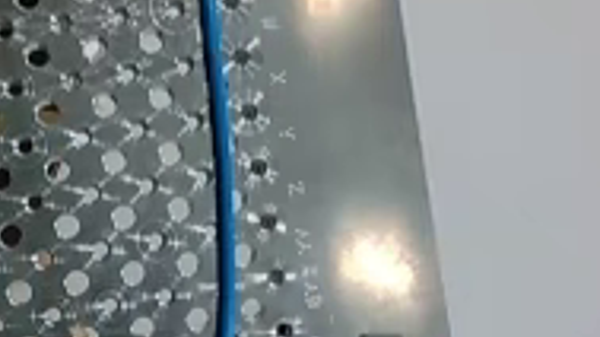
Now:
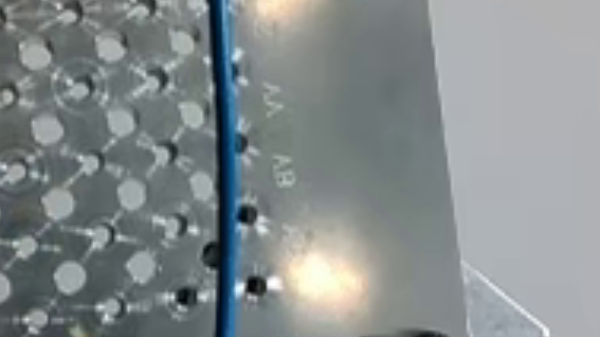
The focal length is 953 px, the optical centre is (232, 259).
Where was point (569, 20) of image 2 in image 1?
[545, 157]
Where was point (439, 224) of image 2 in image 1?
[438, 331]
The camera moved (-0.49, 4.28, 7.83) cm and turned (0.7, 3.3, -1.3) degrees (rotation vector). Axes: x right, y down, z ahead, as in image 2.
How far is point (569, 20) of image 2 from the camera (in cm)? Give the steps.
Match in image 1: (545, 157)
Lens distortion: small
With the camera's turn undone = (545, 157) rotated by (-0.7, -3.3, 1.3) degrees = (487, 177)
Disparity in y = 177 − 20 = 157 px
Pixels from centre = 177 − 259 = -82 px
Depth = (focal length × move down − pixels from centre × move ahead) / disparity = (953 × 4.28 − (-82) × 7.83) / 157 = (4078.84 − (-642.06)) / 157 = 4720.9 / 157 = 30.1 cm
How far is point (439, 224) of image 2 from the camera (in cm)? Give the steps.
Match in image 1: (438, 331)
Lens distortion: small
With the camera's turn undone = (438, 331) rotated by (-0.7, -3.3, 1.3) degrees = (380, 346)
Disparity in y = 346 − 224 = 122 px
Pixels from centre = 346 − 259 = 87 px
Depth = (focal length × move down − pixels from centre × move ahead) / disparity = (953 × 4.28 − 87 × 7.83) / 122 = (4078.84 − 681.21) / 122 = 3397.63 / 122 = 27.8 cm
